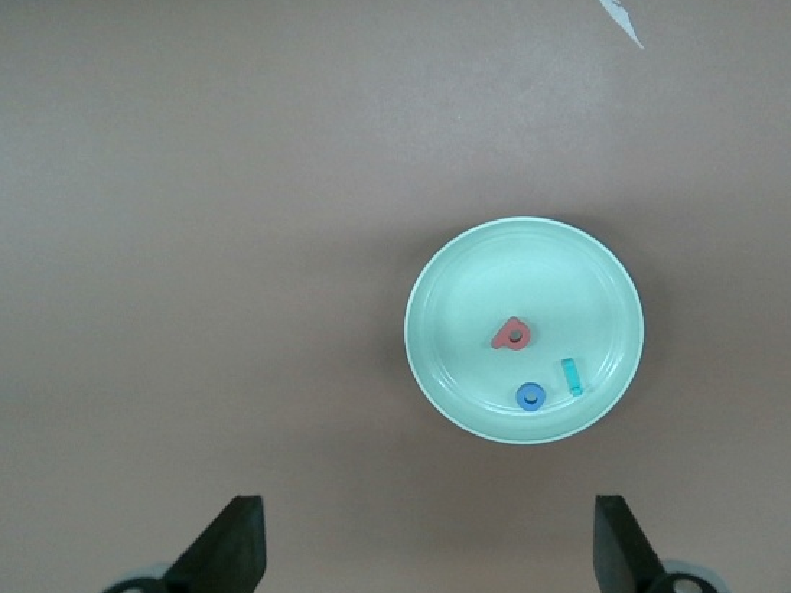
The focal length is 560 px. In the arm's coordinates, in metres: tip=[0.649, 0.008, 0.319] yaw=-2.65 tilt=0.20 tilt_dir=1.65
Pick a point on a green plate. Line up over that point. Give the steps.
Green plate: pixel (540, 271)
Spot straight below the gripper: (484, 265)
Gap right in the image ~ 0.047 m
Gap up in the image ~ -0.006 m
Image right, in the arm's axes = (cos(yaw), sin(yaw)) = (cos(-2.65), sin(-2.65)) = (-0.882, -0.472)
Image up, in the arm's axes = (-sin(yaw), cos(yaw)) = (0.472, -0.882)
Move = gap right * image right + gap up * image up = 0.047 * (-0.882, -0.472) + (-0.006) * (0.472, -0.882) = (-0.044, -0.017) m
New position = tip + move = (0.649, 0.008) + (-0.044, -0.017) = (0.605, -0.009) m
Distance to move = sqrt((-0.044)**2 + (-0.017)**2) = 0.047 m
Lined up to begin with (within 0.02 m)? 0.047 >= 0.02, so no
